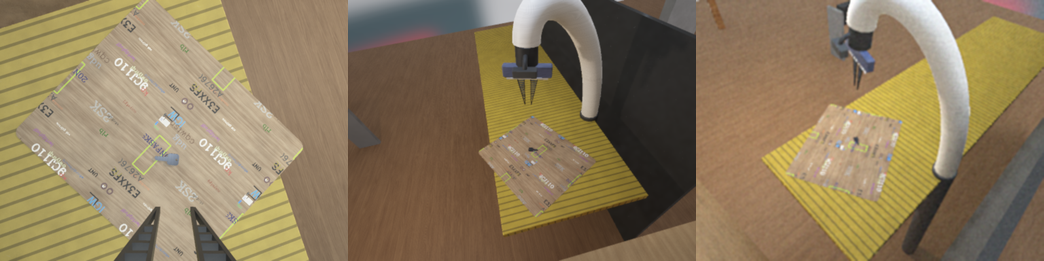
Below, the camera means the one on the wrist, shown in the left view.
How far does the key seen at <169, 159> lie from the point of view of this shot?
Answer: 40.5 centimeters
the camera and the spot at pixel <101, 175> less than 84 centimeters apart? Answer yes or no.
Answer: Yes
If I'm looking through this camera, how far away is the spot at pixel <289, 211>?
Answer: 42.0 centimeters
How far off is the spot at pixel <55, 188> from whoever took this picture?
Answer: 40.0 centimeters
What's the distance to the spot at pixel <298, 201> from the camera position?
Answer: 128.9 centimeters
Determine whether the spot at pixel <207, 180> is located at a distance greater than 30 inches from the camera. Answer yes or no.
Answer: No
